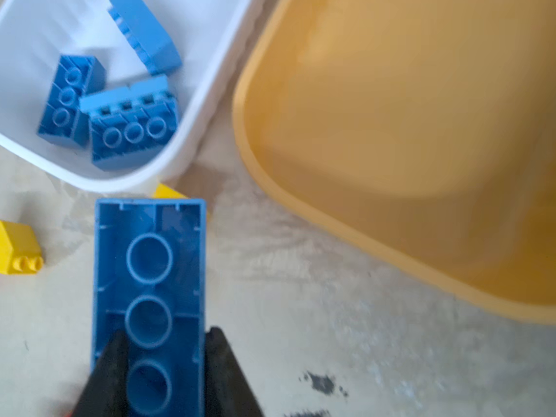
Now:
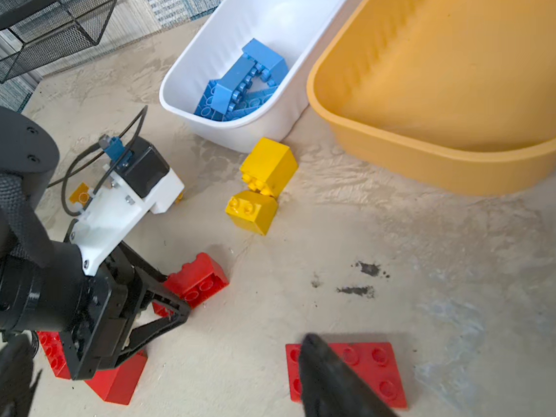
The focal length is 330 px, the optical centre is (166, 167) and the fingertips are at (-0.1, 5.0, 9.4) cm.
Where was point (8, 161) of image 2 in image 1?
out of view
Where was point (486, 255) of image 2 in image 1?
[456, 359]
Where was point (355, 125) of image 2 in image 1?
[302, 206]
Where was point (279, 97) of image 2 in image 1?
[187, 137]
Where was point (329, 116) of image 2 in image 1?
[268, 185]
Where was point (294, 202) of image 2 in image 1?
[212, 275]
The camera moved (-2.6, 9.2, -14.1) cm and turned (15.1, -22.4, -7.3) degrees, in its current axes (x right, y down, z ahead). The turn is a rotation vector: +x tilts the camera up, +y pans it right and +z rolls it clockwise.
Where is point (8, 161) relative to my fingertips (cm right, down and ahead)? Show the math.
In image 1: out of view, so can't triangulate
Depth ≈ 15.2 cm
Right of the camera = (x - centre x) × depth / focal length = (8 - 166) × 15.2 / 330 = -7.3 cm
Down from the camera = (y - centre y) × depth / focal length = (161 - 167) × 15.2 / 330 = -0.3 cm
From the fingertips = (right, down, depth) - fingertips = (-7.3, -0.3, 15.2) - (-0.1, 5.0, 9.4) = (-7.2, -5.3, 5.8) cm
Would closing now pinch that exact spot? no
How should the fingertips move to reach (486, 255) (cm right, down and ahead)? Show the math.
In image 1: (456, 359)
Lens distortion: small
Corrected for the turn = (456, 359) rotated by (-15.1, 22.4, 7.3) degrees = (1016, 884)
Shift in y = 884 - 255 = 629 px
Pixels from centre = 884 - 167 = 717 px
Depth = (focal length × move down - pixels from centre × move ahead) / shift = (330 × 9.2 - 717 × (-14.1)) / 629 = (3036 - (-10109.7)) / 629 = 13145.7 / 629 = 20.9 cm
Right of the camera ≈ 20.4 cm
Down from the camera ≈ 5.2 cm
From the fingertips = (right, down, depth) - fingertips = (20.4, 5.2, 20.9) - (-0.1, 5.0, 9.4) = (20.5, 0.2, 11.5) cm
Would closing now pinch that exact spot? no
